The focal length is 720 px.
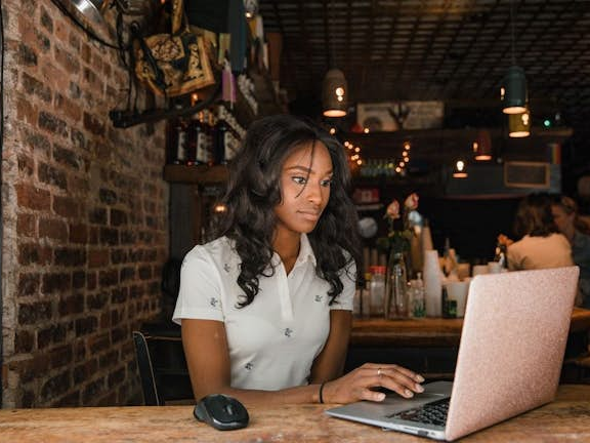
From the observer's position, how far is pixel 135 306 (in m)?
3.44

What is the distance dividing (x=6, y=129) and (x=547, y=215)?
411 cm

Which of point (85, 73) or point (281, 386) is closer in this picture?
point (281, 386)

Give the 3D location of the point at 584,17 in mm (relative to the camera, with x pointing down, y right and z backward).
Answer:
(-1579, 2247, -5634)

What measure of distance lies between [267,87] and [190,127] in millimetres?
1424

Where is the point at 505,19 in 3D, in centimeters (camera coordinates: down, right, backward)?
(-157, 164, -566)

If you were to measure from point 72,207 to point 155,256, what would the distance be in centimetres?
129

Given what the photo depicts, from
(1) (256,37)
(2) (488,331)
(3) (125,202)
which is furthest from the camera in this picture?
(1) (256,37)

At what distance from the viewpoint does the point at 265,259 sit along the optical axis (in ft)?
6.88

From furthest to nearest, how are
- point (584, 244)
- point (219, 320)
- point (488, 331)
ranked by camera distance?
point (584, 244) > point (219, 320) > point (488, 331)

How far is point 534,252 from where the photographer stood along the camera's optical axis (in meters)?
5.10

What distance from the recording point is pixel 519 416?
4.36 ft

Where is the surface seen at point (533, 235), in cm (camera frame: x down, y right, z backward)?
(10, 171, -520)

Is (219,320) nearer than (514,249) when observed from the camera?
Yes

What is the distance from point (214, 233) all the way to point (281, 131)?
38 cm

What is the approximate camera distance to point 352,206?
7.77 ft

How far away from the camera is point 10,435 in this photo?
48.0 inches

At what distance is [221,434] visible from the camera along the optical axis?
1214mm

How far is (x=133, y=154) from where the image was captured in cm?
339

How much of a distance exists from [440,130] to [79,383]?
5.33 meters

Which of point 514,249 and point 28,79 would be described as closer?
point 28,79

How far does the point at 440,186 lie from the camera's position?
9288 millimetres

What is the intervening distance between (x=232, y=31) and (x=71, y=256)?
4.78 ft
